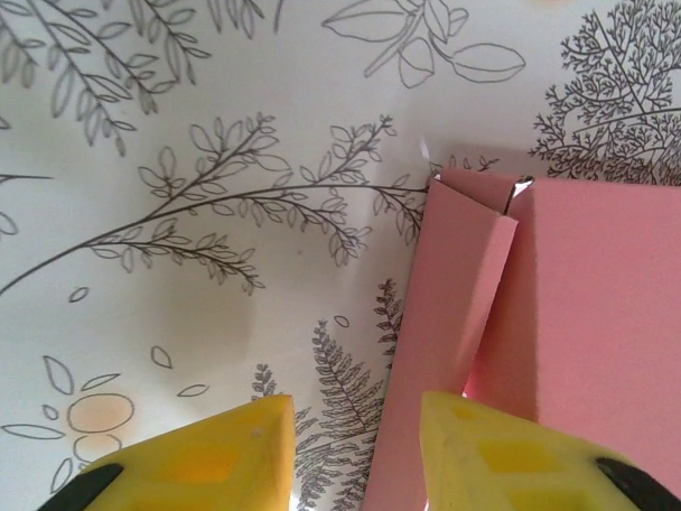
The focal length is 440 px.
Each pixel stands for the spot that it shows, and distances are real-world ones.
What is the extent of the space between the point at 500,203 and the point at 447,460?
0.052 m

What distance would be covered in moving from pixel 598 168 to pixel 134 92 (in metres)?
0.121

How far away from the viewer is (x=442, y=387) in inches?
3.87

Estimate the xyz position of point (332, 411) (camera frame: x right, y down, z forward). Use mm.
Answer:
(-2, 44, 124)

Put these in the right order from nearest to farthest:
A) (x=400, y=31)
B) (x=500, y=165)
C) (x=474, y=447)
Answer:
(x=474, y=447) → (x=400, y=31) → (x=500, y=165)

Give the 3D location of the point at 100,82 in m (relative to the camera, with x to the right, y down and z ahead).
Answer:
(-0.040, -0.029, 0.073)

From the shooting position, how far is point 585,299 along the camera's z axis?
0.092m

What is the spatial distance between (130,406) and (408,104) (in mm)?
92

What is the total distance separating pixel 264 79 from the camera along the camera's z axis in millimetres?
82

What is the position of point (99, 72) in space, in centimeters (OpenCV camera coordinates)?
(-4.0, -3.0, 7.3)

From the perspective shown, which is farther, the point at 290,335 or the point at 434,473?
the point at 290,335

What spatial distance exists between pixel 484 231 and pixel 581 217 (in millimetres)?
24

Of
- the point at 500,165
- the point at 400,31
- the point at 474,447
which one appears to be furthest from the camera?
the point at 500,165

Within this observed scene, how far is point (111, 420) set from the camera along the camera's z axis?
99 mm

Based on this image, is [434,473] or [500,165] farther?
[500,165]

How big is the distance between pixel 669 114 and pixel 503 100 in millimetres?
63

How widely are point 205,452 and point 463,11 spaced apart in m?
0.099

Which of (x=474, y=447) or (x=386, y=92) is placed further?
(x=386, y=92)

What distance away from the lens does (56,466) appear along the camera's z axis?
0.324ft

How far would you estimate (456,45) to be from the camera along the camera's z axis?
94mm

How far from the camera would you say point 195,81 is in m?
0.078

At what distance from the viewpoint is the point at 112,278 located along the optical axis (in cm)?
8.7

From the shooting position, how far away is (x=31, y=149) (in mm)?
74
